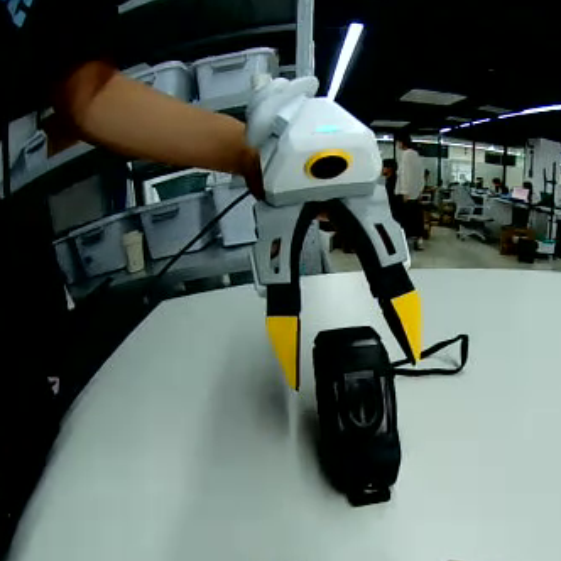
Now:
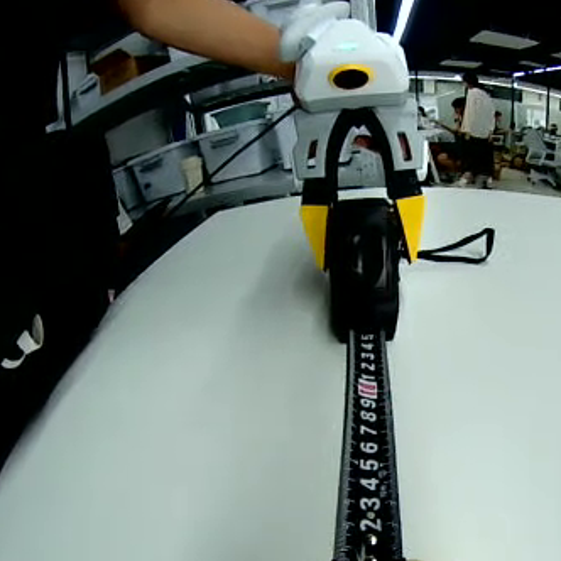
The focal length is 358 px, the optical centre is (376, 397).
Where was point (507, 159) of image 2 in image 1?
[436, 217]
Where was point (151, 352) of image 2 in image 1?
[120, 498]
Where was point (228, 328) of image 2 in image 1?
[204, 472]
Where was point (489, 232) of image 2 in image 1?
[462, 338]
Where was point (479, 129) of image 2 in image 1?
[412, 190]
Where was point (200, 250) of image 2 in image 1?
[150, 355]
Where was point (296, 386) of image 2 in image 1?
[302, 551]
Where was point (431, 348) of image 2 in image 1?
[432, 490]
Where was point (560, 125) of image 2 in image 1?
[485, 178]
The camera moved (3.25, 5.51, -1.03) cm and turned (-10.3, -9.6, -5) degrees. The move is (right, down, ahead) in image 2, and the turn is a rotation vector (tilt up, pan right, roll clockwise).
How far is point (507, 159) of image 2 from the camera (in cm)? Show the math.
Same point in image 1: (436, 217)
Lens distortion: too large to triangulate
Estimated depth ≈ 421.5 cm
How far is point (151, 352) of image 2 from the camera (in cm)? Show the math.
Same point in image 1: (120, 498)
Lens distortion: too large to triangulate
Estimated depth ≈ 25.0 cm
